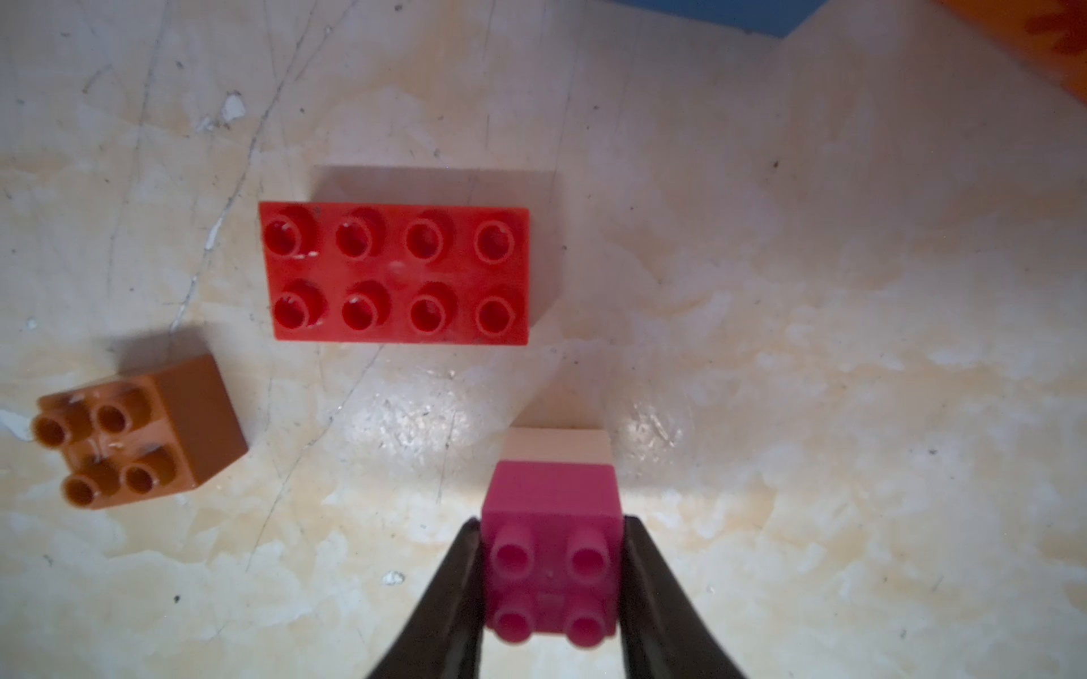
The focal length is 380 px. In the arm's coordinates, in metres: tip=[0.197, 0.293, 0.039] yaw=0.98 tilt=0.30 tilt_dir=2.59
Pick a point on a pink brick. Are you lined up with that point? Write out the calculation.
Pink brick: pixel (552, 512)
Where the gripper would land: (549, 550)
Error right in the picture ≈ 0.001 m
Error up in the picture ≈ 0.016 m
Picture right, in the arm's axes = (cos(yaw), sin(yaw)) = (cos(0.98), sin(0.98)) = (0.557, 0.830)
Picture up, in the arm's axes = (-sin(yaw), cos(yaw)) = (-0.830, 0.557)
Move = error right * picture right + error up * picture up = 0.001 * (0.557, 0.830) + 0.016 * (-0.830, 0.557) = (-0.013, 0.010) m
Goal = tip + move = (0.197, 0.293) + (-0.013, 0.010) = (0.184, 0.303) m
Distance to move = sqrt((-0.013)^2 + 0.010^2) = 0.016 m
Lined up (within 0.02 m)? 0.016 < 0.02, so yes
